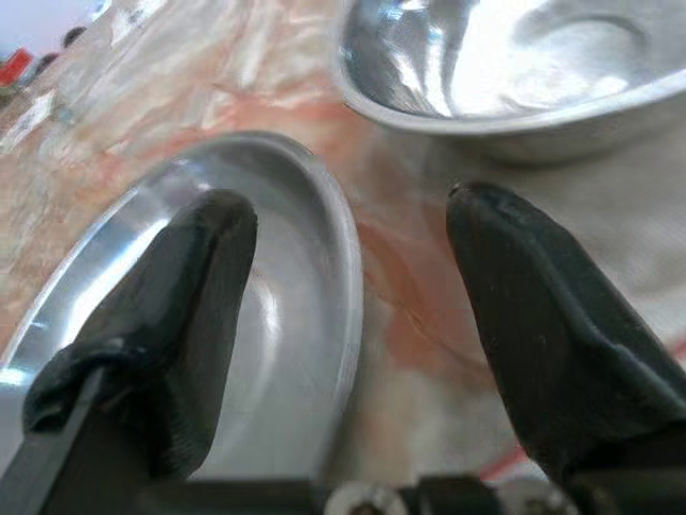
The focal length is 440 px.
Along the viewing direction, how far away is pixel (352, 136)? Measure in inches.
7.2 in
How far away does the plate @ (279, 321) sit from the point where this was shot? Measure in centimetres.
15.3 cm
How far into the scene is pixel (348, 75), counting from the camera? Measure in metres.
0.130 m
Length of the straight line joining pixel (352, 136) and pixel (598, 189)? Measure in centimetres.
9.8 cm
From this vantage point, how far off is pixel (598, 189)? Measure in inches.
4.7 in
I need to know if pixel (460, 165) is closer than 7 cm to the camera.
no
